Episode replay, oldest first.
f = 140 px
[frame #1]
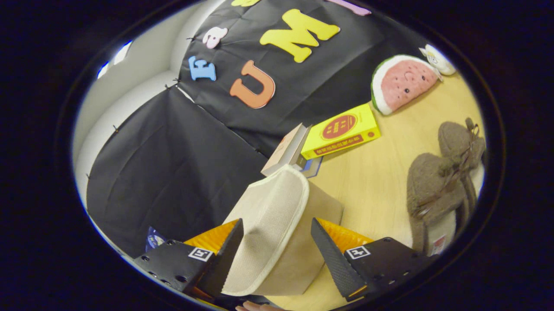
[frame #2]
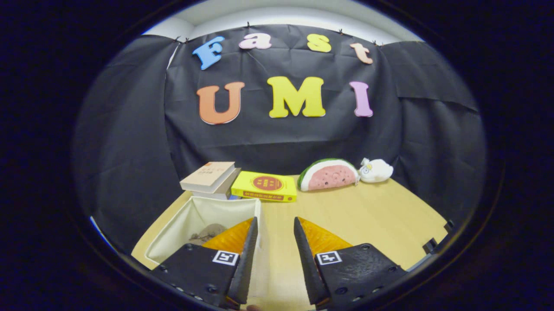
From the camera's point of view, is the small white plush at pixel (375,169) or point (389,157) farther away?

Point (389,157).

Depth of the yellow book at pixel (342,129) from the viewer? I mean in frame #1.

0.387 metres.

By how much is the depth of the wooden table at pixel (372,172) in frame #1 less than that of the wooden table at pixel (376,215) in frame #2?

0.126 metres.

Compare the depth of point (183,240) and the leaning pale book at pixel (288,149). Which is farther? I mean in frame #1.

Point (183,240).

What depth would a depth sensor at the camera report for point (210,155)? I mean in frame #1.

0.985 metres.

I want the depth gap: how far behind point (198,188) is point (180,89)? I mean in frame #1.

0.138 metres.

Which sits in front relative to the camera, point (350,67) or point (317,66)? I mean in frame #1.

Point (350,67).

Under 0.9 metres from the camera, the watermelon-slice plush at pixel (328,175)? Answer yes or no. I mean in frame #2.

Yes.

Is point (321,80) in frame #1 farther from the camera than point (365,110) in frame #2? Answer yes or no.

No.

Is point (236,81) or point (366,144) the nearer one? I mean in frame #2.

Point (236,81).

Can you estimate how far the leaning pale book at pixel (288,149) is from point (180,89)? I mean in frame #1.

1.470 metres.

